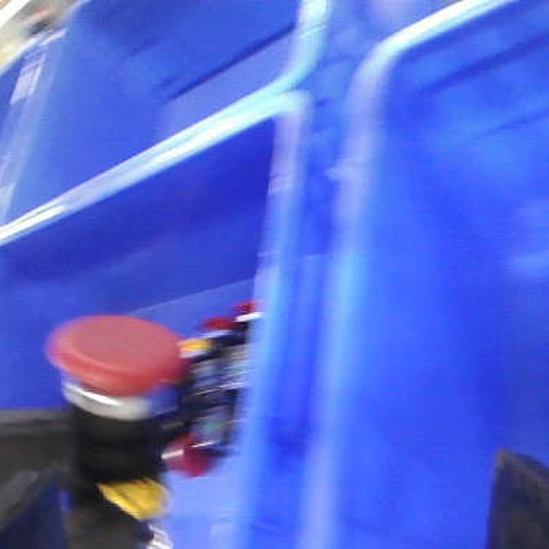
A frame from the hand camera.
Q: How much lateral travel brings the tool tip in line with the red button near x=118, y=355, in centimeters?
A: 4.3 to the left
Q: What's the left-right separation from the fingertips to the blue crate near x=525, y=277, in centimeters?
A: 16.3 to the right
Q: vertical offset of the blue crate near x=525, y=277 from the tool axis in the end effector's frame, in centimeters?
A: 5.8 down
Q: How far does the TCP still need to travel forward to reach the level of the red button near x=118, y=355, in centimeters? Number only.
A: 7.8
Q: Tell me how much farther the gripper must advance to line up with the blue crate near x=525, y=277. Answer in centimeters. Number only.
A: 33.2
